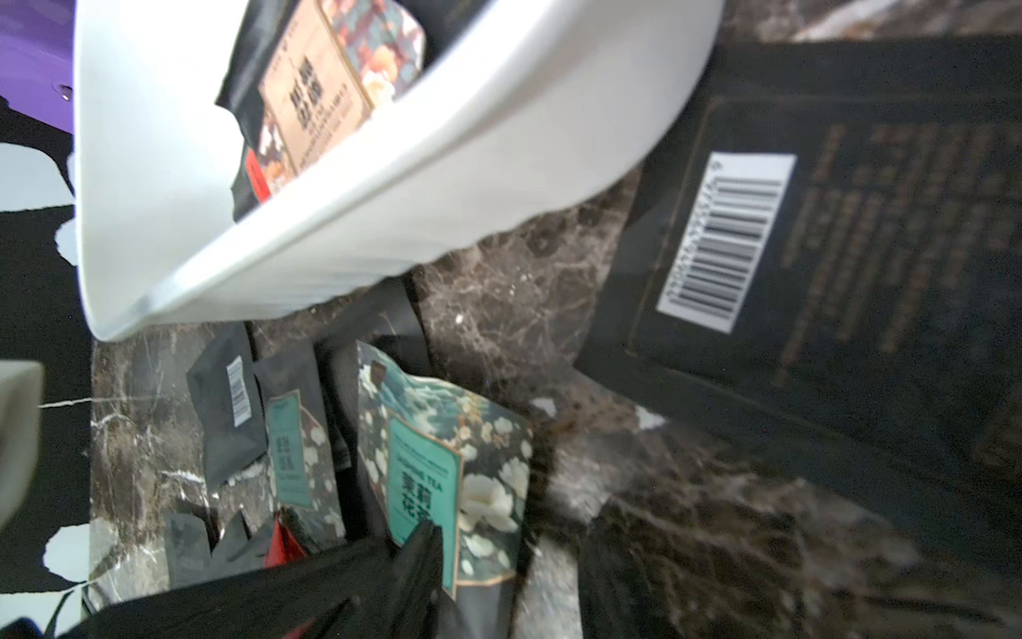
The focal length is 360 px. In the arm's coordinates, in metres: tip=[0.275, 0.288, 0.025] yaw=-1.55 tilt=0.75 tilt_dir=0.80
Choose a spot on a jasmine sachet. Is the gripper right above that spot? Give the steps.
Jasmine sachet: at (432, 476)
Going straight down, the gripper lands at: (515, 525)
Error right in the picture: about -0.029 m
Error up in the picture: about 0.008 m
Picture right, in the arm's axes = (cos(yaw), sin(yaw)) = (cos(-1.55), sin(-1.55)) = (0.021, -1.000)
Picture up, in the arm's axes = (-sin(yaw), cos(yaw)) = (1.000, 0.021)
Move = error right * picture right + error up * picture up = -0.029 * (0.021, -1.000) + 0.008 * (1.000, 0.021) = (0.007, 0.029) m
New position = tip + move = (0.275, 0.288) + (0.007, 0.029) = (0.282, 0.317) m
Distance to move = sqrt(0.007^2 + 0.029^2) = 0.030 m
Lined up (within 0.02 m)? 0.030 >= 0.02, so no
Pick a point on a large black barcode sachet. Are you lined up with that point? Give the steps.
Large black barcode sachet: at (829, 248)
Going straight down, the gripper lands at: (515, 525)
Error right in the picture: about 0.066 m
Error up in the picture: about 0.065 m
Picture right, in the arm's axes = (cos(yaw), sin(yaw)) = (cos(-1.55), sin(-1.55)) = (0.021, -1.000)
Picture up, in the arm's axes = (-sin(yaw), cos(yaw)) = (1.000, 0.021)
Move = error right * picture right + error up * picture up = 0.066 * (0.021, -1.000) + 0.065 * (1.000, 0.021) = (0.066, -0.065) m
New position = tip + move = (0.275, 0.288) + (0.066, -0.065) = (0.341, 0.223) m
Distance to move = sqrt(0.066^2 + (-0.065)^2) = 0.093 m
Lined up (within 0.02 m)? 0.093 >= 0.02, so no
